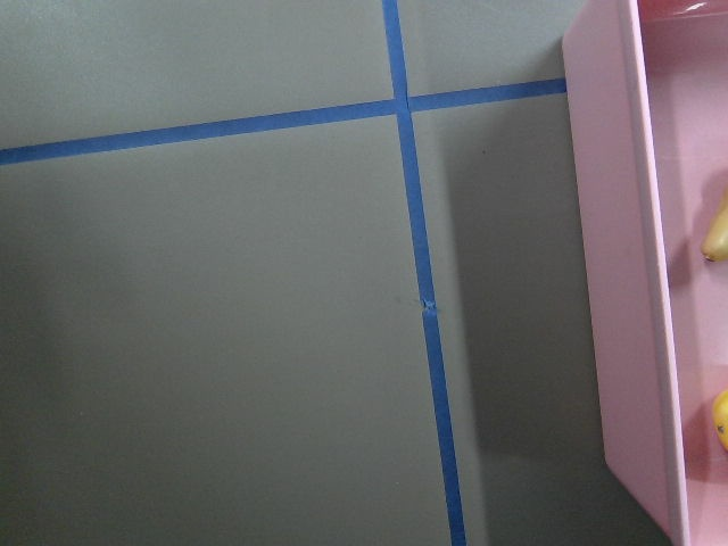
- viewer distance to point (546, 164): 35.6 centimetres
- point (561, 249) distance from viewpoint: 35.8 centimetres
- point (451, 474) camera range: 36.2 centimetres
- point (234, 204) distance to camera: 35.4 centimetres
